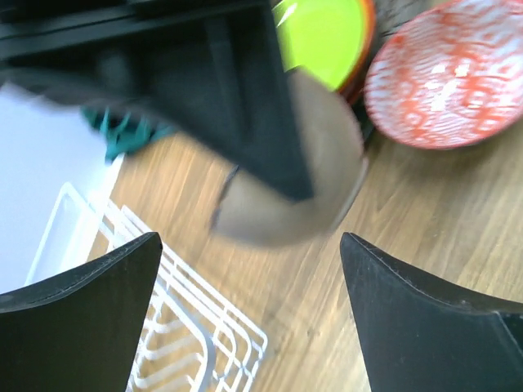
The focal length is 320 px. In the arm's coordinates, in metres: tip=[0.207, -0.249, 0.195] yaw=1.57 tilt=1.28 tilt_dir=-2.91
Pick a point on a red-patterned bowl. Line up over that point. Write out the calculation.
Red-patterned bowl: pixel (444, 85)
Spot straight below the gripper: (277, 246)
Error right in the picture ≈ 0.078 m
Error up in the picture ≈ 0.150 m
Picture right, in the arm's axes = (cos(yaw), sin(yaw)) = (cos(1.57), sin(1.57)) = (0.001, 1.000)
Picture up, in the arm's axes = (-sin(yaw), cos(yaw)) = (-1.000, 0.001)
Move = error right × picture right + error up × picture up = 0.078 × (0.001, 1.000) + 0.150 × (-1.000, 0.001) = (-0.150, 0.078) m
New position = tip + move = (0.207, -0.249) + (-0.150, 0.078) = (0.057, -0.171) m
Length of the move = √((-0.150)² + 0.078²) = 0.169 m
Already lined up (within 0.02 m)? 0.169 ≥ 0.02, so no
